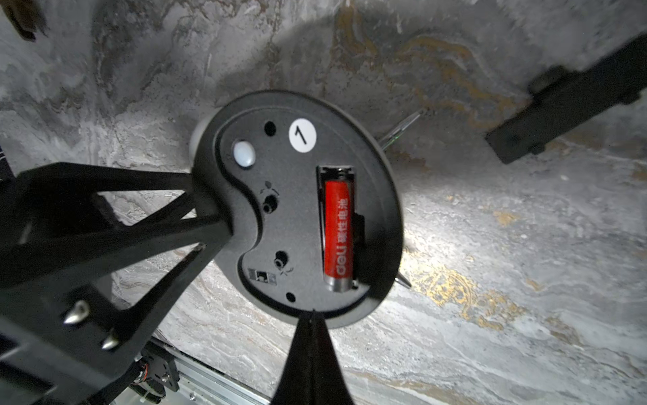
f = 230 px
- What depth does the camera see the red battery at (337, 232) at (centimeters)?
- 9.7 cm
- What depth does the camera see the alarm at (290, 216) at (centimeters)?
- 11.2 cm
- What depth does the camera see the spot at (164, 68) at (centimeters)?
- 18.5 cm
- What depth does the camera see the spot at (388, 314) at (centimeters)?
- 16.7 cm
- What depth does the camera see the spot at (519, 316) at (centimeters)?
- 13.1 cm
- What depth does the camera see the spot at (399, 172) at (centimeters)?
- 13.4 cm
